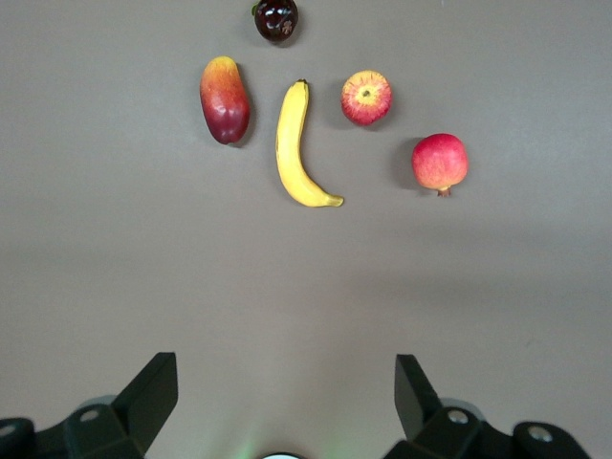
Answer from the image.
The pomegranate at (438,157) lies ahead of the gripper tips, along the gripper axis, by 0.344 m.
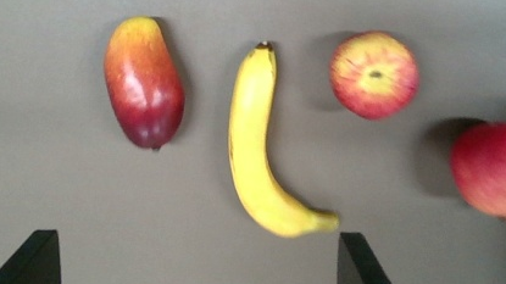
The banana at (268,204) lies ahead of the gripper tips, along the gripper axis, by 0.268 m.
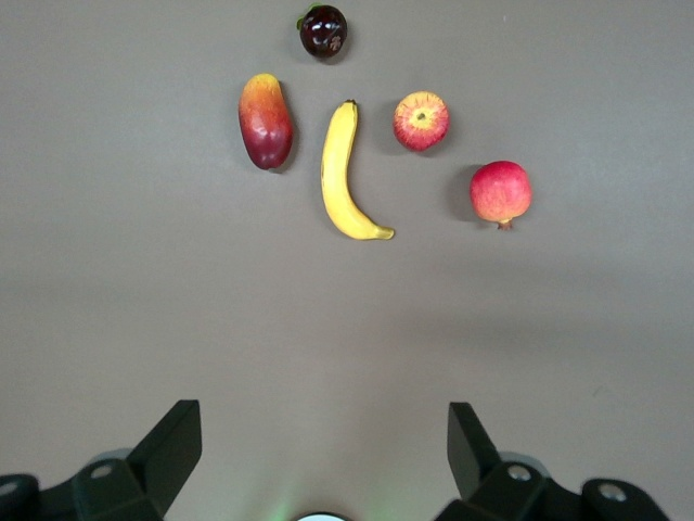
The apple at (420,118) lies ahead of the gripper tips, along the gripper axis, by 0.368 m.
